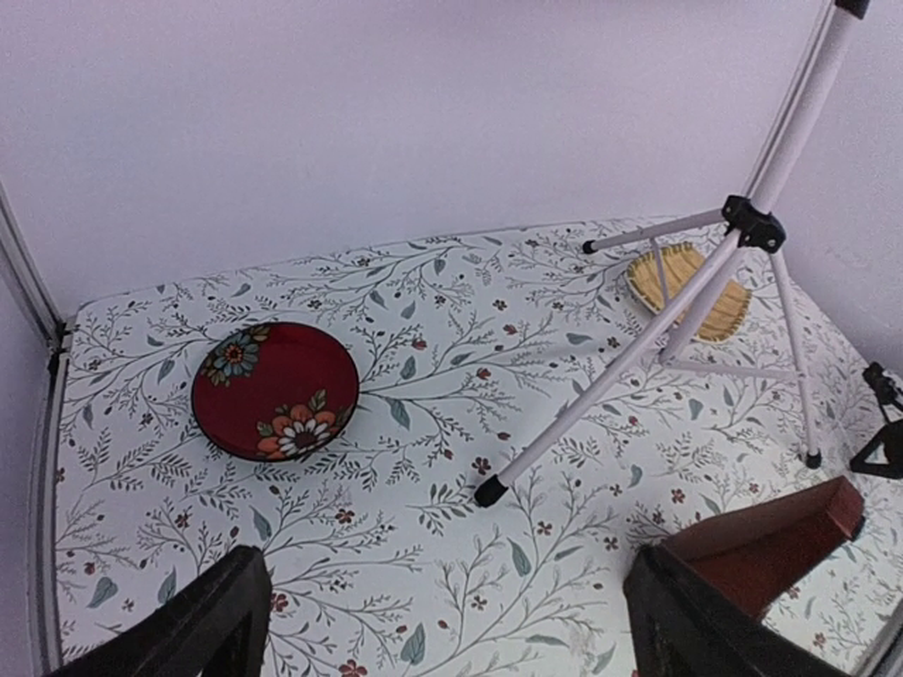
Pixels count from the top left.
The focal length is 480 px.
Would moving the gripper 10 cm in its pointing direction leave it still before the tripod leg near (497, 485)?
Yes.
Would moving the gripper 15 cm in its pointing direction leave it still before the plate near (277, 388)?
Yes.
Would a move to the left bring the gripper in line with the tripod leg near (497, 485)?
No.
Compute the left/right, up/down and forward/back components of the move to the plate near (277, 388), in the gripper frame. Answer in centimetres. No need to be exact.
Left: 16 cm, down: 15 cm and forward: 31 cm.
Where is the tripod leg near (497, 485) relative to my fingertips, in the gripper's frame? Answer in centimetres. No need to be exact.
Right: 4 cm, down: 19 cm and forward: 23 cm.
